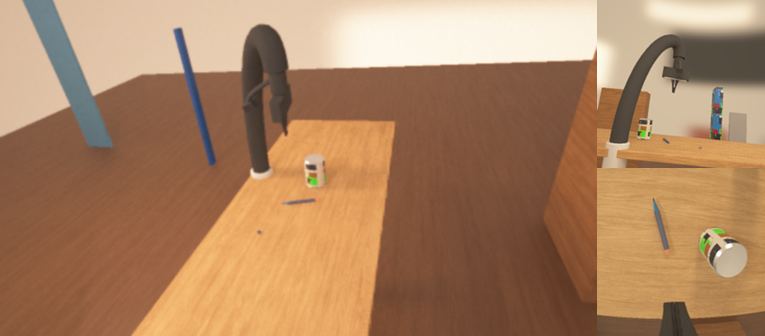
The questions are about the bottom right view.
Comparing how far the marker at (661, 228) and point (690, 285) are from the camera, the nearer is the marker at (661, 228).
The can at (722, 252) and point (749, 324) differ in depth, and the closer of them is the can at (722, 252).
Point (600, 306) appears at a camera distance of 43 centimeters.
